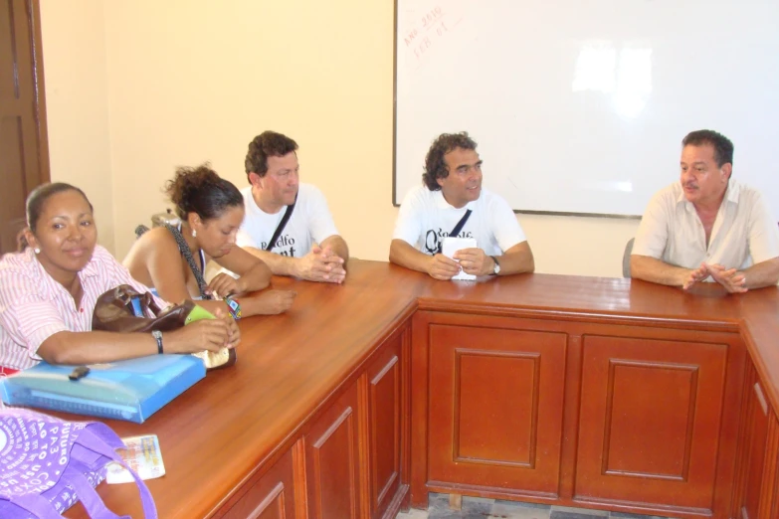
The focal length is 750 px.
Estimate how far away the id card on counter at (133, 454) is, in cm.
132.9
